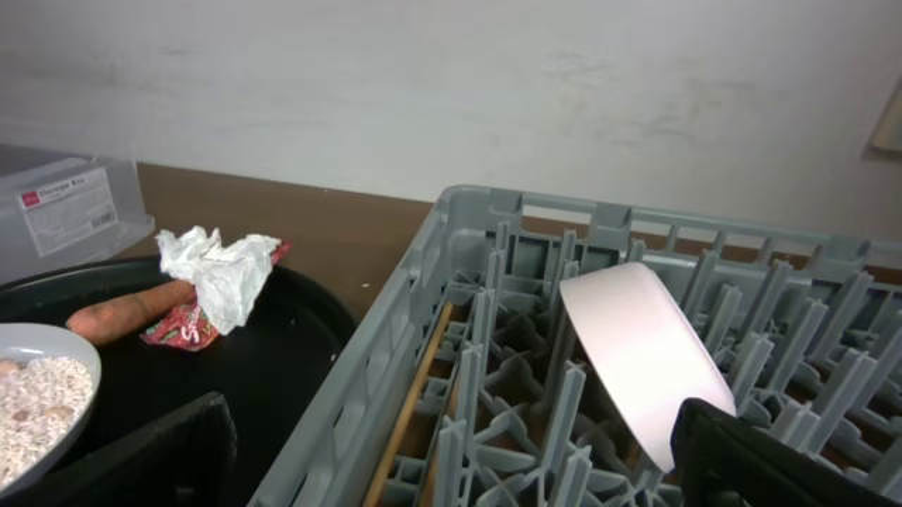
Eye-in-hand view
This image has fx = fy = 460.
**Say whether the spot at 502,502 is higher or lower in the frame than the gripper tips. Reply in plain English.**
The spot at 502,502 is lower in the frame.

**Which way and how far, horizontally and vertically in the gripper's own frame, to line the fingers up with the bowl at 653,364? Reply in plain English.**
To center the bowl at 653,364 on the tool axis, the gripper moves 0.101 m right and 0.072 m down.

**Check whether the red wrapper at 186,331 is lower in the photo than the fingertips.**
No.

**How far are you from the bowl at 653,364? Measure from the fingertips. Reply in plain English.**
Straight-line range from the fingertips to the bowl at 653,364: 0.166 m.

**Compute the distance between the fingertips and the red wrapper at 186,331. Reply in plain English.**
Distance from the fingertips to the red wrapper at 186,331: 0.337 m.

